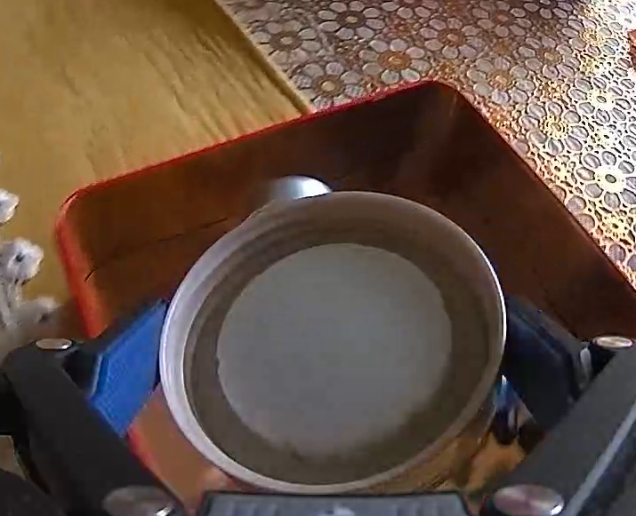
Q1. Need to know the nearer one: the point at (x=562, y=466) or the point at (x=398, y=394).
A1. the point at (x=562, y=466)

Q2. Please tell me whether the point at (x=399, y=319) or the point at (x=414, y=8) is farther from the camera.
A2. the point at (x=414, y=8)

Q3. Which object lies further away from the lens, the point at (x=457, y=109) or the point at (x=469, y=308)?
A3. the point at (x=457, y=109)

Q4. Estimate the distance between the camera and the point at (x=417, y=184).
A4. 326 millimeters

